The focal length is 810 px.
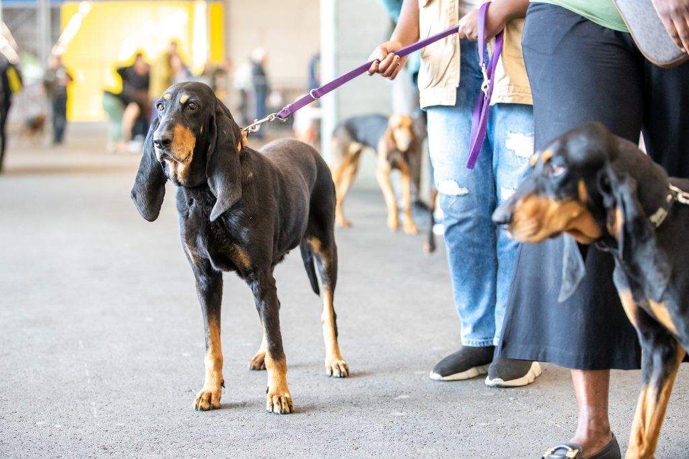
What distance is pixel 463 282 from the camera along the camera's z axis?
10.7 ft

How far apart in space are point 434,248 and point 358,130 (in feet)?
7.11

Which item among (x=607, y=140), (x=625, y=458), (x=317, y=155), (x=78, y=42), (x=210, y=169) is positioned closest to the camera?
(x=607, y=140)

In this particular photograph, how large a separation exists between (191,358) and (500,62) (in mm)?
1801

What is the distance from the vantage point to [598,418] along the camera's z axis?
226 centimetres

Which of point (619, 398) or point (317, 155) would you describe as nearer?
point (619, 398)

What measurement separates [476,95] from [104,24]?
1015 inches

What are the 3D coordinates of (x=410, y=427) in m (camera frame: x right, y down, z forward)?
(0.22, 0.66, 2.70)

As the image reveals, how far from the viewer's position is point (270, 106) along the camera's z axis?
2184cm

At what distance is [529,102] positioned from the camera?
9.79 ft

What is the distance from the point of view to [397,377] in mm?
3262

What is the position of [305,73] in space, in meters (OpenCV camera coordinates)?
(-1.27, -5.03, 26.25)

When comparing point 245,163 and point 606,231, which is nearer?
point 606,231

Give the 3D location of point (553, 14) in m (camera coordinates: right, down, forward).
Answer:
(0.57, -0.59, 2.22)

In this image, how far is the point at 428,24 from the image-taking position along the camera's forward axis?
3.21 meters

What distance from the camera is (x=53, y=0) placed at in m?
26.8

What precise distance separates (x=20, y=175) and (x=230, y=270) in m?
10.0

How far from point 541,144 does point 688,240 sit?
60cm

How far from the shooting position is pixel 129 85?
683 inches

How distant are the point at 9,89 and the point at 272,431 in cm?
1060

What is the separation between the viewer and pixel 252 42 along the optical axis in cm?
2661

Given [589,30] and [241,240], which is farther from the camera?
[241,240]

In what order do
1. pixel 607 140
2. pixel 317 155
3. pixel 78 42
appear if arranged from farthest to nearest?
1. pixel 78 42
2. pixel 317 155
3. pixel 607 140
